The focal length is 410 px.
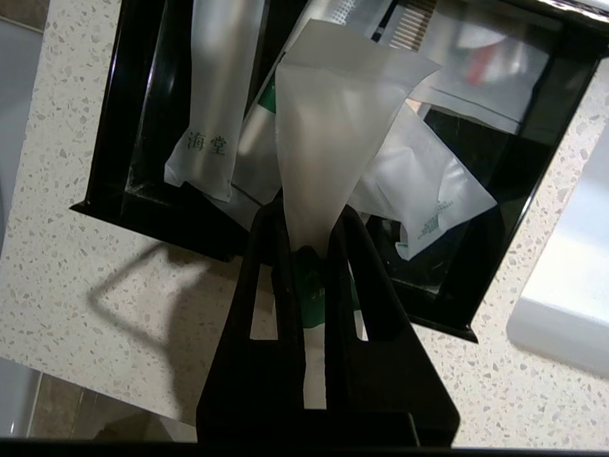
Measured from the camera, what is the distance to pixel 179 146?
0.689ft

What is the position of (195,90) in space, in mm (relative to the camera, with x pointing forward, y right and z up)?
(205, -55, 70)

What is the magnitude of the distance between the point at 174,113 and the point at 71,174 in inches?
3.04

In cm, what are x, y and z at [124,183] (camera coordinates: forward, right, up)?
(23.1, -10.5, 2.6)

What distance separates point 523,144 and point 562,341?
130 mm

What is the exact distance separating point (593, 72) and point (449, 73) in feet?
0.188

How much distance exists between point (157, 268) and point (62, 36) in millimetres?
146

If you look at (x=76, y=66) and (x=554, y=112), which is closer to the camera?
(x=554, y=112)

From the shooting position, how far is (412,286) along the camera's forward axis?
242mm

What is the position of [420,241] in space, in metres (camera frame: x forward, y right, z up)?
(0.209, 0.057, -0.007)

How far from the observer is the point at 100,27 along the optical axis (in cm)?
22.6

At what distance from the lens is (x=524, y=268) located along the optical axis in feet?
0.823

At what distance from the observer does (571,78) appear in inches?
7.66

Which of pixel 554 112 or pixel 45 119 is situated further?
pixel 45 119

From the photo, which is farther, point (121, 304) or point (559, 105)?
point (121, 304)

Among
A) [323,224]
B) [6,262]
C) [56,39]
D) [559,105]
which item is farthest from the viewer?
[6,262]

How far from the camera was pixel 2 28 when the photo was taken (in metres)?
0.436

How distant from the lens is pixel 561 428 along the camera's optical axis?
269 mm

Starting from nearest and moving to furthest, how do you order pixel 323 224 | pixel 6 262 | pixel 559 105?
pixel 323 224, pixel 559 105, pixel 6 262

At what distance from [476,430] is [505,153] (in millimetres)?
176

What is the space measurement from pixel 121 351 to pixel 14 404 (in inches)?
16.74

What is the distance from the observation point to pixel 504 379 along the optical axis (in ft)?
0.865

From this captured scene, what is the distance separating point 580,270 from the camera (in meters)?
0.253
